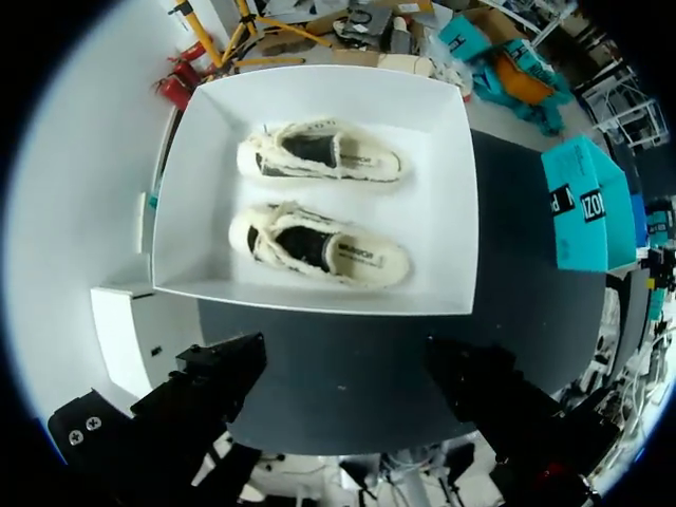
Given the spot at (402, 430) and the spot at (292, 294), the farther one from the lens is the spot at (402, 430).
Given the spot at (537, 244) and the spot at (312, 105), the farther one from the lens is the spot at (537, 244).
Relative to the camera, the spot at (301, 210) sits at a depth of 31.0 centimetres.
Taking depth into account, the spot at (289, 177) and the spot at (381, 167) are 14.1 centimetres apart.
